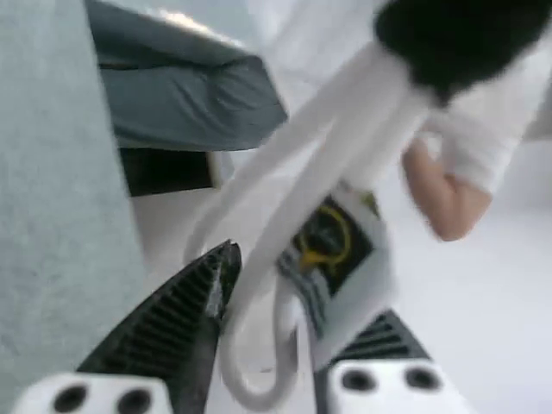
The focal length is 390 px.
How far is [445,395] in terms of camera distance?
2.69 inches

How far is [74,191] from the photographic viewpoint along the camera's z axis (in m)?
0.340

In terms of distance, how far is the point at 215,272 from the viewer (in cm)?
11.3

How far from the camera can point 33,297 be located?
0.264m

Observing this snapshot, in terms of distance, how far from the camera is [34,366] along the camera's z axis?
0.254 meters

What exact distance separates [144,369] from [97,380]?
11mm

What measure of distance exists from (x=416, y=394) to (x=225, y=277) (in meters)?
0.062

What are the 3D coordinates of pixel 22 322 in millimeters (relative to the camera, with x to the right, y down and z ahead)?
(-159, 76, 251)

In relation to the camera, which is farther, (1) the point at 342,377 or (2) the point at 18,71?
(2) the point at 18,71

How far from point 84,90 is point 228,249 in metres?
0.339

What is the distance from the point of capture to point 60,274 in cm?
30.1

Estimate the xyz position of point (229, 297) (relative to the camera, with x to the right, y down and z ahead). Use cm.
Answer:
(-1.3, 2.9, 11.8)

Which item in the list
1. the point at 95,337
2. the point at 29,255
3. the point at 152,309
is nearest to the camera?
the point at 152,309

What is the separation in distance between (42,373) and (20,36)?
240 mm

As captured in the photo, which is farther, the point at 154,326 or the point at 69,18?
the point at 69,18

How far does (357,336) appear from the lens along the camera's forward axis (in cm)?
8.7

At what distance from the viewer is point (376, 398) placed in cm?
6.9

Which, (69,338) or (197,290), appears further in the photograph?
(69,338)

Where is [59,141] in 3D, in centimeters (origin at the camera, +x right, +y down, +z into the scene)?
(-17.6, -5.1, 32.6)

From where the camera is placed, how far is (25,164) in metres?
0.277

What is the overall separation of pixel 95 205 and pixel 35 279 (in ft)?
0.381

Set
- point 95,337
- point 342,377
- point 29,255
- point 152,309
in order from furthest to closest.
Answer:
point 95,337 → point 29,255 → point 152,309 → point 342,377
